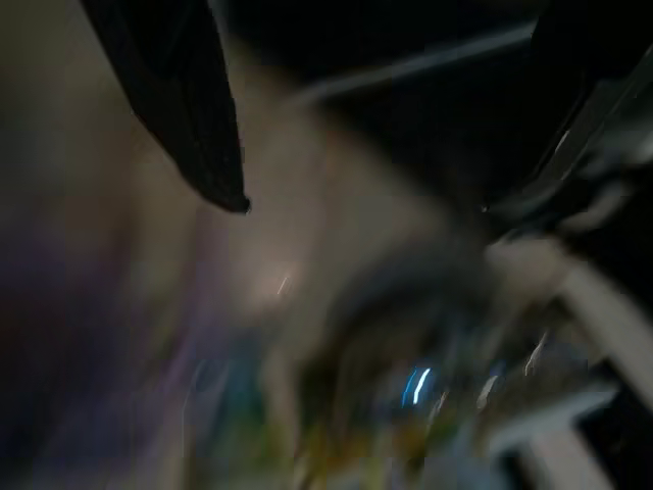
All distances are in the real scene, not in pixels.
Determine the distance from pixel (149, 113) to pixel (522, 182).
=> Best guess: 77 millimetres.
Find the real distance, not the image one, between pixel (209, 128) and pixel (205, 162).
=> ~7 millimetres
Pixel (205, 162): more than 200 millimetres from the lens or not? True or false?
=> false
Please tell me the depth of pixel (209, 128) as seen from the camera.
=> About 79 millimetres from the camera.
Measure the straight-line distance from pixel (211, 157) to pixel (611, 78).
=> I'd say 73 millimetres.
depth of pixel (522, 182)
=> Estimated at 88 millimetres.
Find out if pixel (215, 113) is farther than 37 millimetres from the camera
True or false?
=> true
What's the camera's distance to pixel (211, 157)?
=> It's roughly 83 millimetres from the lens.
